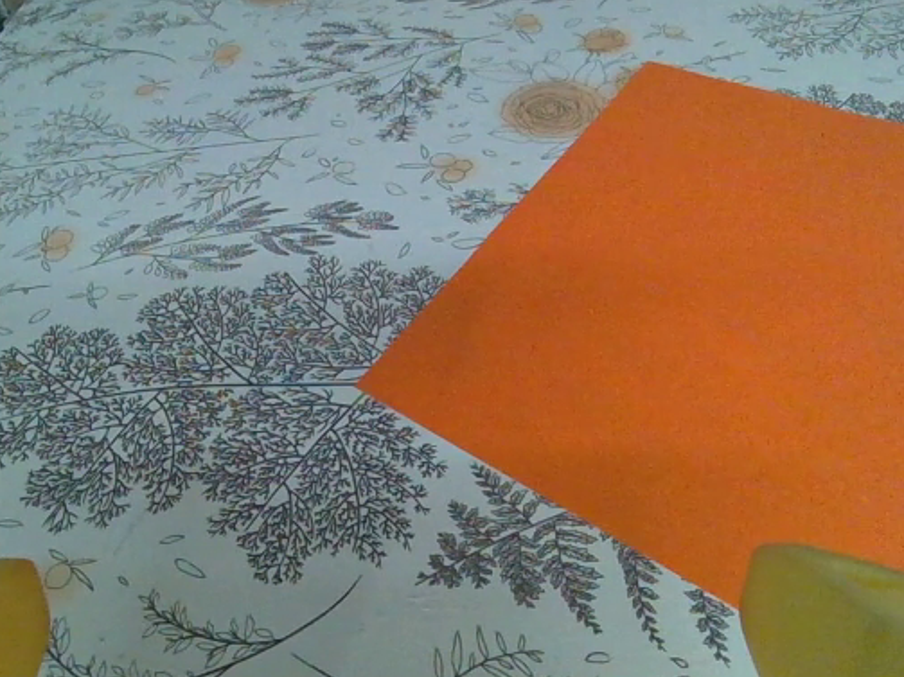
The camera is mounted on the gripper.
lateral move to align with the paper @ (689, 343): Right by 85 mm
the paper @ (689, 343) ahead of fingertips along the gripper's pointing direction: 106 mm
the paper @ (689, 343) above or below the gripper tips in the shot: Above
